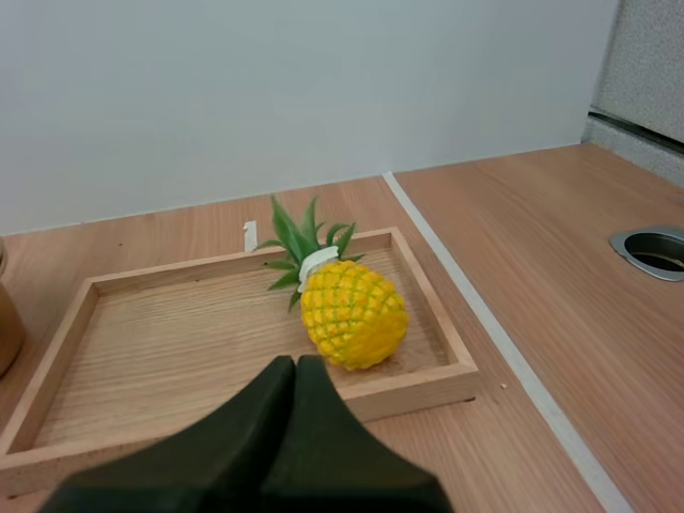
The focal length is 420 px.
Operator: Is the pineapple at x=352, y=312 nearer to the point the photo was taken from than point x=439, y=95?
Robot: yes
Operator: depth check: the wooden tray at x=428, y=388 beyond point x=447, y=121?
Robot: no
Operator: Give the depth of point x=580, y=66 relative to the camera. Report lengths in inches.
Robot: 18.6 in
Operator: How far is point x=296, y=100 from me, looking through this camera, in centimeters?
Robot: 42.7 cm
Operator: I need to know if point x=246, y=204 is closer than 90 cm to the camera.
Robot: yes
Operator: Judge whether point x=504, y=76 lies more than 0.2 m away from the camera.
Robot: yes
